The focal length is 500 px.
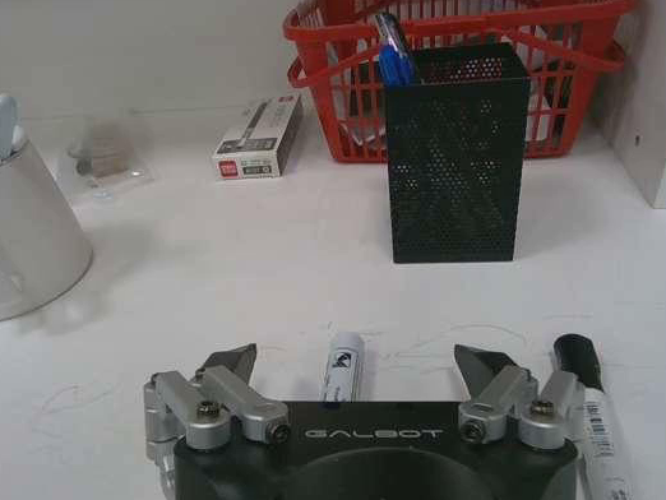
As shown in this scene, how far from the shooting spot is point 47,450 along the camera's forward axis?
220mm

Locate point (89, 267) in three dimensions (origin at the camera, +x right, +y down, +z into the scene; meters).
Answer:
(-0.163, 0.012, 0.334)

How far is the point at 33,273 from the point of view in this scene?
0.292 meters

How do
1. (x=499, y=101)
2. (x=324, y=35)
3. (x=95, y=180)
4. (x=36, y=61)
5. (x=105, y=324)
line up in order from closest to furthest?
(x=499, y=101), (x=105, y=324), (x=324, y=35), (x=95, y=180), (x=36, y=61)

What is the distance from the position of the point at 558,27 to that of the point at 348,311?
0.753 ft

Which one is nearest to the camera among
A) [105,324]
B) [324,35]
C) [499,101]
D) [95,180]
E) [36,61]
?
[499,101]

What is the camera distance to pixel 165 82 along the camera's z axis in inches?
22.19

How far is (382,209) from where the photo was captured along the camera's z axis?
0.351 m

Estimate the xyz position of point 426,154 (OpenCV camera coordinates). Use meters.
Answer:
(0.048, -0.049, 0.257)

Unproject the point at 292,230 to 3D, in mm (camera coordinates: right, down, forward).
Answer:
(-28, -14, 343)

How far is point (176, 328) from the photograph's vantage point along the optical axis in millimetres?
275

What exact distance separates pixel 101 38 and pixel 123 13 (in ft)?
0.141

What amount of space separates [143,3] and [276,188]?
28.6 cm

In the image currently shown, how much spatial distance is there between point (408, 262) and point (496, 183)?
69 millimetres

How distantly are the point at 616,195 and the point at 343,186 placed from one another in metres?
0.189

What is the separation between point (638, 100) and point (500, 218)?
6.14 inches

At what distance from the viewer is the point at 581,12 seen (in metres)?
0.305

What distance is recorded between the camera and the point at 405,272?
293 millimetres

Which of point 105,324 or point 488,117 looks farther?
point 105,324

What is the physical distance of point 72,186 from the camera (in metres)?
0.419

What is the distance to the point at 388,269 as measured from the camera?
0.297 meters

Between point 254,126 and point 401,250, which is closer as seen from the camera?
point 401,250

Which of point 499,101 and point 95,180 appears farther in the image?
point 95,180
